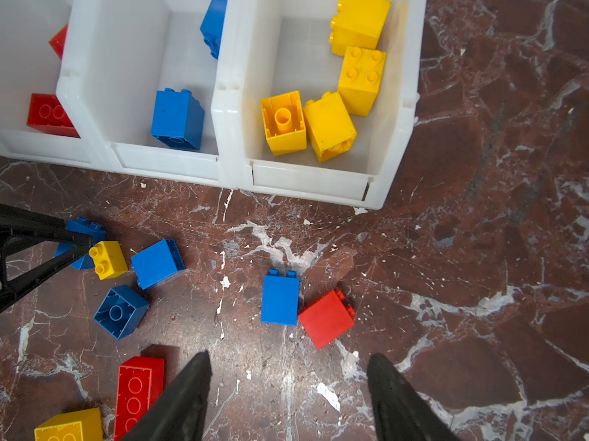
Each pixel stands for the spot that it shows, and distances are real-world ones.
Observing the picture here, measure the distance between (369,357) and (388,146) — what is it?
0.17 meters

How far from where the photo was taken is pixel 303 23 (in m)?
0.24

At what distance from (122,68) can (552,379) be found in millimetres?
432

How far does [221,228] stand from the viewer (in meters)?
0.24

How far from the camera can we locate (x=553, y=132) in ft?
0.73

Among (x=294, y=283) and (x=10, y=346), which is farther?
(x=10, y=346)

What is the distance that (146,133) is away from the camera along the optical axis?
0.25 meters

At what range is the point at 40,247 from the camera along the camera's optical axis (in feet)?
0.84

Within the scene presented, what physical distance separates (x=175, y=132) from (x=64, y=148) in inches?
4.09

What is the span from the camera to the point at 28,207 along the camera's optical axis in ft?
0.85

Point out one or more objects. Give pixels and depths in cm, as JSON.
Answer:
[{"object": "small yellow brick", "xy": [108, 259], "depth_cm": 23.0}, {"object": "blue brick", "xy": [280, 300], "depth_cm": 21.6}, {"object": "red brick", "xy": [325, 319], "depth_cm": 21.2}]

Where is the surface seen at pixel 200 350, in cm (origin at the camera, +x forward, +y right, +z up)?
(23.4, -9.0, -11.5)

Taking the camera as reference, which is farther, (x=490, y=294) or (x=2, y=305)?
(x=490, y=294)

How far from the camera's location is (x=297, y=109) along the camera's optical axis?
0.20 meters

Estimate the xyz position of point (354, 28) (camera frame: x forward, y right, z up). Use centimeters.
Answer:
(20.8, 5.0, 14.9)

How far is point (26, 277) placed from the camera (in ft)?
0.61

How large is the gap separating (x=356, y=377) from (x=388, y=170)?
0.17 m

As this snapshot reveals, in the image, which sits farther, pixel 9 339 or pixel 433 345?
pixel 9 339
